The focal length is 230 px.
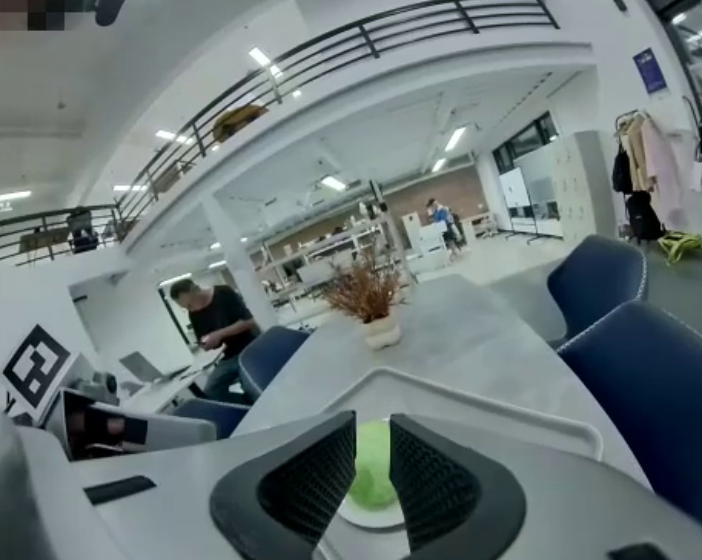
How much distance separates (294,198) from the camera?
2.80m

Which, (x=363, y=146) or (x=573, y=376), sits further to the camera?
(x=363, y=146)

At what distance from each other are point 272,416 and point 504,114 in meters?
5.79

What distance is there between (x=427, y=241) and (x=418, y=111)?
285.8cm

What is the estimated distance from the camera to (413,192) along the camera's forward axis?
18.680 ft

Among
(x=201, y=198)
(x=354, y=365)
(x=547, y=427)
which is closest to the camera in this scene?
(x=547, y=427)

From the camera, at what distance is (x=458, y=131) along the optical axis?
3.54 meters

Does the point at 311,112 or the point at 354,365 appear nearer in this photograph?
the point at 354,365

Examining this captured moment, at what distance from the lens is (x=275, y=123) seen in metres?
2.38

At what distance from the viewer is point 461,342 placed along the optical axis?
45.5 cm

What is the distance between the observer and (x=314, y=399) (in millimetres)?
475

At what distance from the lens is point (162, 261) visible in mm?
4724

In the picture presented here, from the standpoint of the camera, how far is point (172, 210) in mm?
3065

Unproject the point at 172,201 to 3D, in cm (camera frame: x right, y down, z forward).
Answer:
(-258.3, -117.7, 293.8)

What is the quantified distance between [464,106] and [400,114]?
1.18 metres

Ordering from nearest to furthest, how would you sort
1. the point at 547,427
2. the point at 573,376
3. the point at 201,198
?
the point at 547,427 < the point at 573,376 < the point at 201,198

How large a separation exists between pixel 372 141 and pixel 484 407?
170.61 inches

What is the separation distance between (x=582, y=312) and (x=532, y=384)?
0.44m

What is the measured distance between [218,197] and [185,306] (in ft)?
7.64

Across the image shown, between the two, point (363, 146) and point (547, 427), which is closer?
point (547, 427)

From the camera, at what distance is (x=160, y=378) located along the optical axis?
109.5cm

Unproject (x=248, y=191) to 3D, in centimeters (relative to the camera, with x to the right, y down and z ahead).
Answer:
(-178.1, -155.4, 382.6)

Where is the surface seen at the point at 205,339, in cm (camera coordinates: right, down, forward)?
(-97.6, 37.7, 139.6)
